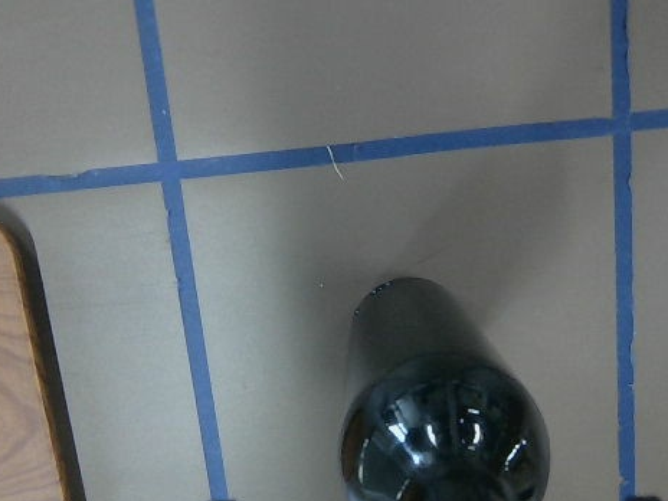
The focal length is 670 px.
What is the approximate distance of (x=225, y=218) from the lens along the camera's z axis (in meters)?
0.364

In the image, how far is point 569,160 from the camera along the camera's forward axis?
13.91 inches

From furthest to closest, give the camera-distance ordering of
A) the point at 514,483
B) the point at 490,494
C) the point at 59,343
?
the point at 59,343
the point at 514,483
the point at 490,494

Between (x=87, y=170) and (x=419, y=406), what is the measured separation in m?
0.237

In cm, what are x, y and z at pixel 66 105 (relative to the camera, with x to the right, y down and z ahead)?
(-13.8, -7.5, 35.7)

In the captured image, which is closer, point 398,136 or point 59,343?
point 398,136

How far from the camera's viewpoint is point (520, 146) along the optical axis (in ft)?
1.158

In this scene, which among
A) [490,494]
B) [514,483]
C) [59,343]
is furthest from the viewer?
[59,343]

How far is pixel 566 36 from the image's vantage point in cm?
34.3

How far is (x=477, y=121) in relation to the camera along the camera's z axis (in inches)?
13.84

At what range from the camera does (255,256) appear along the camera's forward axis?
36.8 cm

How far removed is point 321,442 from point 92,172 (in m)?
0.196

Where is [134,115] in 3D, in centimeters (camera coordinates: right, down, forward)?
(-10.3, -7.0, 35.7)

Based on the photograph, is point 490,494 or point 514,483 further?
point 514,483

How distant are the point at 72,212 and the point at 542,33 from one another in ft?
0.868

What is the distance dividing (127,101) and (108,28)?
0.121 ft

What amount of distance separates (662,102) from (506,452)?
9.29 inches

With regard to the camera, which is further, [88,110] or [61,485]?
[61,485]

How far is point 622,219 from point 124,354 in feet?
0.940

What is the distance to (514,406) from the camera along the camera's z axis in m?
0.213

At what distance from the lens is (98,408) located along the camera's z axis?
38.5 cm

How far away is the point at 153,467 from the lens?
390 mm

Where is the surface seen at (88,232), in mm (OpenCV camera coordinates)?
(-131, -9, 368)
